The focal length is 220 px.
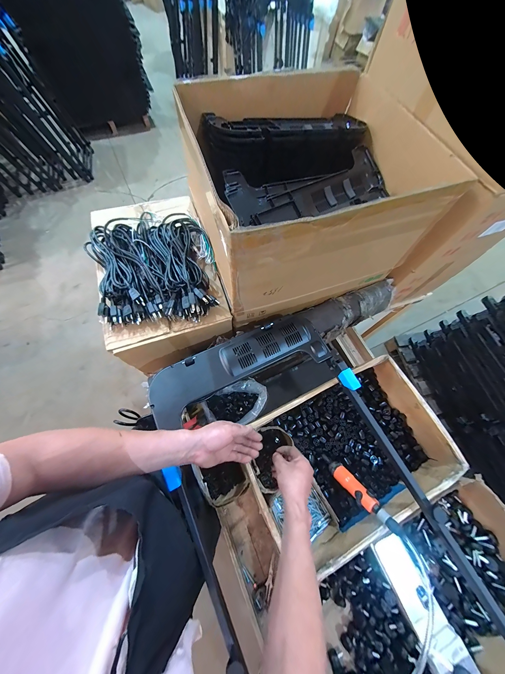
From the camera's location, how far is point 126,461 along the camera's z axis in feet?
1.25

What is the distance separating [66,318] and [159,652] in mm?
1920

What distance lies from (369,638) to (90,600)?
0.71 meters

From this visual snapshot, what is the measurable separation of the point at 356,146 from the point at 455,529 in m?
1.16

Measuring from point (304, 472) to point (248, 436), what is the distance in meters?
0.14

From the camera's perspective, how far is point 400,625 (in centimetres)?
52.8

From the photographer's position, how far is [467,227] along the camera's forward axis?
0.57m

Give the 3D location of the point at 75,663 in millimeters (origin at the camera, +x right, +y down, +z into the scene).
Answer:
(-145, 268, 183)

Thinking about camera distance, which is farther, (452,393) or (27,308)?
(27,308)

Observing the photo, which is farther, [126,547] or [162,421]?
[162,421]

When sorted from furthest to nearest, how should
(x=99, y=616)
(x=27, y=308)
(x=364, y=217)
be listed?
(x=27, y=308) > (x=364, y=217) > (x=99, y=616)

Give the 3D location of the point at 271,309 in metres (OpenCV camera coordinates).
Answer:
(0.058, -0.080, 0.657)

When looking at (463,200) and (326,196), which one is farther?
(326,196)

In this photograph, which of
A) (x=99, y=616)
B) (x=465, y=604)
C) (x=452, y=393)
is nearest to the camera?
(x=99, y=616)

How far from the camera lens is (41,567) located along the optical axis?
0.684 ft

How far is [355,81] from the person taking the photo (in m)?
0.67

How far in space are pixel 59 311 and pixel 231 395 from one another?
1690 millimetres

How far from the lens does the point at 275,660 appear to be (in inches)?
11.82

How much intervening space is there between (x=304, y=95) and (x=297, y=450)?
3.235ft

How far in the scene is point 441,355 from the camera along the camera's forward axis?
1342 millimetres

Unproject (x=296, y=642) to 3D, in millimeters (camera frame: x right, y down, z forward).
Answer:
(59, 415, 302)

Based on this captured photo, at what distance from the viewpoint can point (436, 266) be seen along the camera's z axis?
2.428 feet

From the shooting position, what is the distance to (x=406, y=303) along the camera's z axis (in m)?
1.03
